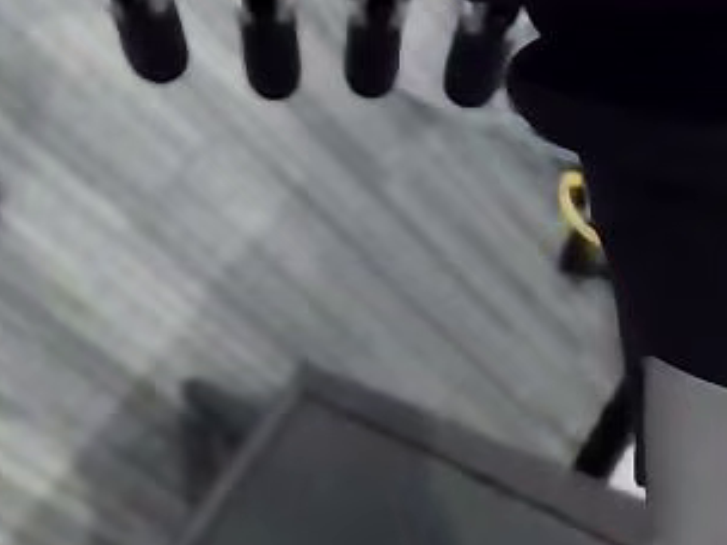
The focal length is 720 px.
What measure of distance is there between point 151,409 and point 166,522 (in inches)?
4.04

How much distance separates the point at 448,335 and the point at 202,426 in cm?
28.2

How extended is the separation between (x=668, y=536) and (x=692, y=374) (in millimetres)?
30

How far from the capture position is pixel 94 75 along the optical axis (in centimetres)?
58.4

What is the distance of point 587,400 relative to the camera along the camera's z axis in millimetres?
903

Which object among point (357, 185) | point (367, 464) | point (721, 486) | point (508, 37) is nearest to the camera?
point (721, 486)

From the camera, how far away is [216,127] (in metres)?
0.641

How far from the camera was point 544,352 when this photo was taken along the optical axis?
2.825 ft

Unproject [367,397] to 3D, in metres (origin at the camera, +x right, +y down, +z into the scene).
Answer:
(0.002, 0.062, 0.360)

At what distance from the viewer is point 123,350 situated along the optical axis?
61.4cm

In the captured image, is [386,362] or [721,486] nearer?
[721,486]

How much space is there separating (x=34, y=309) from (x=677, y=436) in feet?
1.885

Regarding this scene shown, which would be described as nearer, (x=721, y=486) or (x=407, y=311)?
(x=721, y=486)

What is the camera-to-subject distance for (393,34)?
172 millimetres

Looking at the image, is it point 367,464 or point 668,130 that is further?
point 367,464

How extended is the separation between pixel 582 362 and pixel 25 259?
63.7cm

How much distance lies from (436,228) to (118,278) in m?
0.334

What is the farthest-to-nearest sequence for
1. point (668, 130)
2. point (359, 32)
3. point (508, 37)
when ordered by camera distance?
point (359, 32) → point (508, 37) → point (668, 130)

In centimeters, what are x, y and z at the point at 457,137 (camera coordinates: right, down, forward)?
(10.1, -14.4, 77.7)

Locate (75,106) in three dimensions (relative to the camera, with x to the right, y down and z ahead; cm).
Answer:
(-23.4, -13.5, 57.8)

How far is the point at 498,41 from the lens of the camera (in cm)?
14.4

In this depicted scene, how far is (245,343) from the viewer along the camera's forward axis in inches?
26.42

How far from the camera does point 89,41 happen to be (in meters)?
0.579
